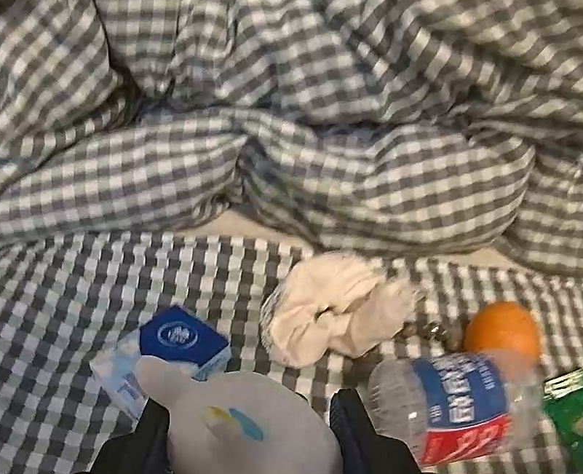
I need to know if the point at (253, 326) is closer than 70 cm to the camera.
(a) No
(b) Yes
b
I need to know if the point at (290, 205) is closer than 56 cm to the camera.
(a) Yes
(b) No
a
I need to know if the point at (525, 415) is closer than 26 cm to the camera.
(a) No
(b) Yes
b
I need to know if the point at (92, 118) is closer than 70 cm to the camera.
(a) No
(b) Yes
b
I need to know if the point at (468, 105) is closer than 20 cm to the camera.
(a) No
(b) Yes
a
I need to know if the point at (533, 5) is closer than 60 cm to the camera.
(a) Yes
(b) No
a
